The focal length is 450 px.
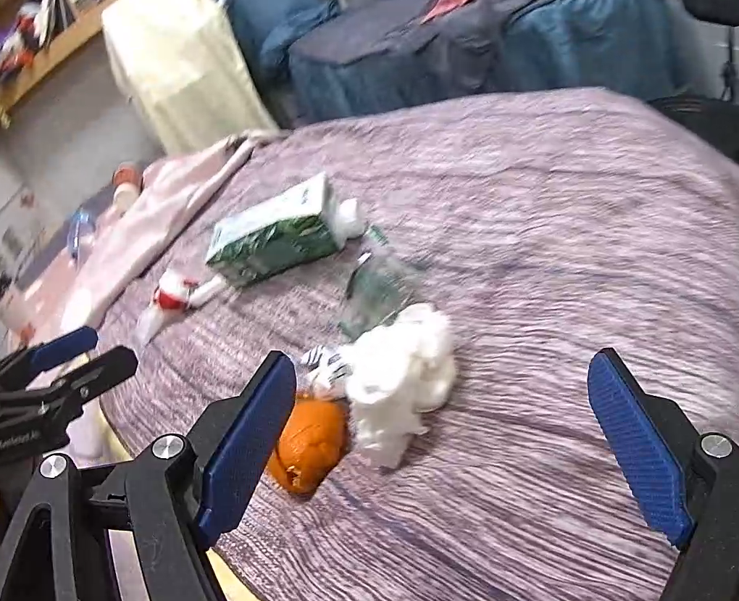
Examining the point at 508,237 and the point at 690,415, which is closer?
the point at 690,415

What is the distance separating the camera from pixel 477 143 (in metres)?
0.340

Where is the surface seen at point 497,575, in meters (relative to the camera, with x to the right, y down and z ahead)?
(0.041, 0.103, 0.137)

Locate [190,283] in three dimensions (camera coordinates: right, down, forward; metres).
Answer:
(-0.178, -0.012, 0.419)

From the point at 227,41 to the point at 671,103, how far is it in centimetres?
144.8

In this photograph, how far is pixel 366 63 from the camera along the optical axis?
1043mm

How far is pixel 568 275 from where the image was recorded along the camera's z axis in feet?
0.693

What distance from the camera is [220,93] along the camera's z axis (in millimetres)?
1434

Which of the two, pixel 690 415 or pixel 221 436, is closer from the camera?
pixel 221 436

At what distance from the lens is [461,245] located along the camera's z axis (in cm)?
27.7

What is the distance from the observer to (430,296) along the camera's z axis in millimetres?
278

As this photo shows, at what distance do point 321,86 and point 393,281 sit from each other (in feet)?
5.127

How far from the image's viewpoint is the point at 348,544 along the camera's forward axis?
0.579ft

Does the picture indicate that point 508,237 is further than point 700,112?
No

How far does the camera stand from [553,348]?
193mm

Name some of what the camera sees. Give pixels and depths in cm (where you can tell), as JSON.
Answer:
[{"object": "crumpled clear bag", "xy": [377, 287]}, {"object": "orange peel", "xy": [308, 442], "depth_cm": 24.7}, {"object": "white crumpled tissue", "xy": [402, 389], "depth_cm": 21.9}]

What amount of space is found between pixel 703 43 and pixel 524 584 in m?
1.263

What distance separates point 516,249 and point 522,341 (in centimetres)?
6.2
